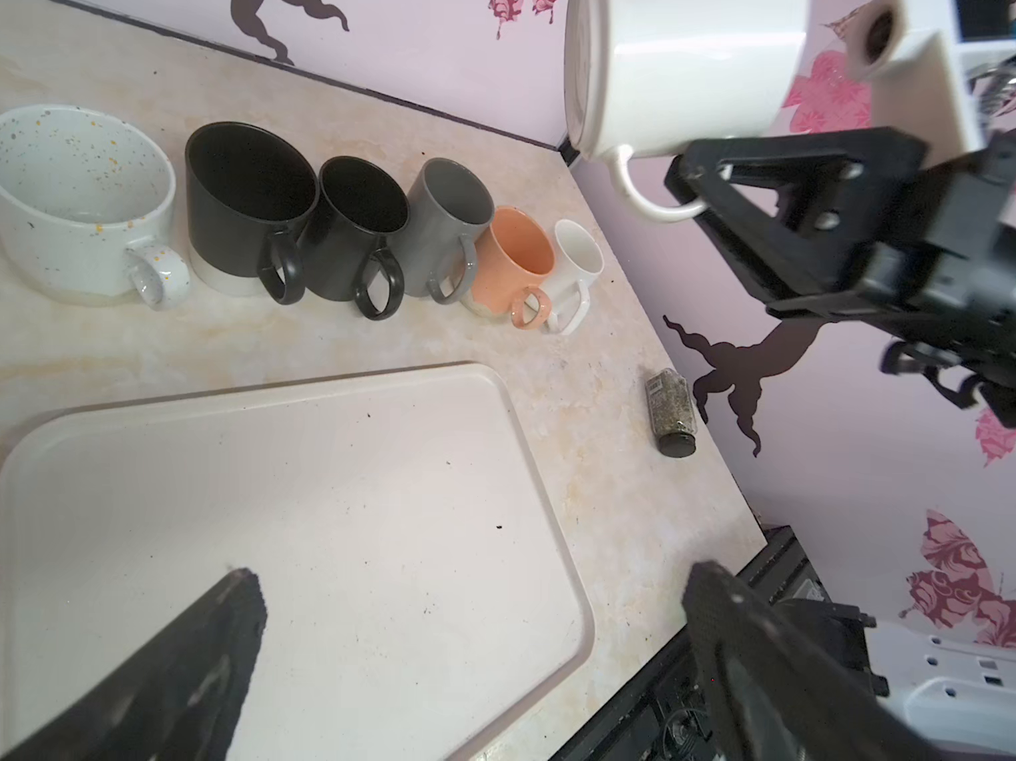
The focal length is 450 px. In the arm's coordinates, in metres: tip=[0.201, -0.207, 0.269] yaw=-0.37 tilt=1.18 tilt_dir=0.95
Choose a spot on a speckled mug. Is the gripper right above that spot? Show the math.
Speckled mug: at (79, 179)
Where the gripper would land: (250, 668)
Gap right in the picture ≈ -0.191 m
Gap up in the picture ≈ 0.262 m
Picture right, in the arm's axes = (cos(yaw), sin(yaw)) = (cos(-0.37), sin(-0.37)) = (0.932, -0.362)
Picture up, in the arm's axes = (-sin(yaw), cos(yaw)) = (0.362, 0.932)
Move = gap right × picture right + gap up × picture up = -0.191 × (0.932, -0.362) + 0.262 × (0.362, 0.932) = (-0.083, 0.313) m
Goal = tip + move = (0.201, -0.207) + (-0.083, 0.313) = (0.118, 0.106) m
Distance to move = √((-0.083)² + 0.313²) = 0.324 m
Lined up (within 0.02 m)? 0.324 ≥ 0.02, so no
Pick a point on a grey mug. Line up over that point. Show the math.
Grey mug: at (426, 253)
Where the gripper would land: (250, 668)
Gap right in the picture ≈ 0.066 m
Gap up in the picture ≈ 0.308 m
Picture right, in the arm's axes = (cos(yaw), sin(yaw)) = (cos(-0.37), sin(-0.37)) = (0.932, -0.362)
Picture up, in the arm's axes = (-sin(yaw), cos(yaw)) = (0.362, 0.932)
Move = gap right × picture right + gap up × picture up = 0.066 × (0.932, -0.362) + 0.308 × (0.362, 0.932) = (0.173, 0.263) m
Goal = tip + move = (0.201, -0.207) + (0.173, 0.263) = (0.374, 0.056) m
Distance to move = √(0.173² + 0.263²) = 0.315 m
Already lined up (within 0.02 m)? 0.315 ≥ 0.02, so no
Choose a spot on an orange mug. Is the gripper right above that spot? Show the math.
Orange mug: at (502, 273)
Where the gripper would land: (250, 668)
Gap right in the picture ≈ 0.146 m
Gap up in the picture ≈ 0.314 m
Picture right, in the arm's axes = (cos(yaw), sin(yaw)) = (cos(-0.37), sin(-0.37)) = (0.932, -0.362)
Picture up, in the arm's axes = (-sin(yaw), cos(yaw)) = (0.362, 0.932)
Move = gap right × picture right + gap up × picture up = 0.146 × (0.932, -0.362) + 0.314 × (0.362, 0.932) = (0.250, 0.240) m
Goal = tip + move = (0.201, -0.207) + (0.250, 0.240) = (0.451, 0.033) m
Distance to move = √(0.250² + 0.240²) = 0.347 m
Lined up (within 0.02 m)? 0.347 ≥ 0.02, so no
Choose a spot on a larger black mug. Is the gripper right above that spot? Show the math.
Larger black mug: at (253, 181)
Where the gripper would land: (250, 668)
Gap right in the picture ≈ -0.090 m
Gap up in the picture ≈ 0.301 m
Picture right, in the arm's axes = (cos(yaw), sin(yaw)) = (cos(-0.37), sin(-0.37)) = (0.932, -0.362)
Picture up, in the arm's axes = (-sin(yaw), cos(yaw)) = (0.362, 0.932)
Move = gap right × picture right + gap up × picture up = -0.090 × (0.932, -0.362) + 0.301 × (0.362, 0.932) = (0.025, 0.313) m
Goal = tip + move = (0.201, -0.207) + (0.025, 0.313) = (0.226, 0.106) m
Distance to move = √(0.025² + 0.313²) = 0.314 m
Lined up (within 0.02 m)? 0.314 ≥ 0.02, so no
